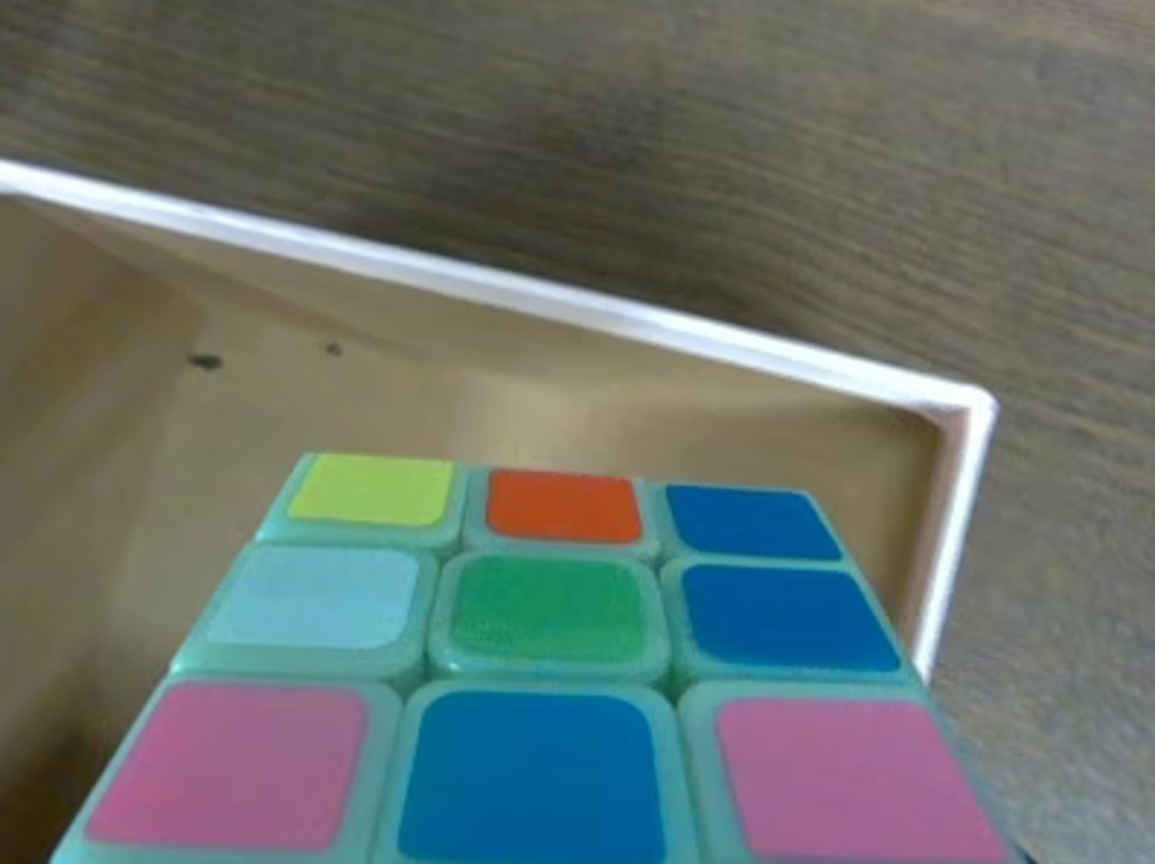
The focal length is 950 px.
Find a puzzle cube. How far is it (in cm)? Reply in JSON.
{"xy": [210, 859], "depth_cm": 5.8}
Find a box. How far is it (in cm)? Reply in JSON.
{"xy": [126, 341], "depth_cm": 24.3}
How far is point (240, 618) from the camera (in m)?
0.08
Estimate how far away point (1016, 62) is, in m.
0.24
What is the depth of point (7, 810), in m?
0.24
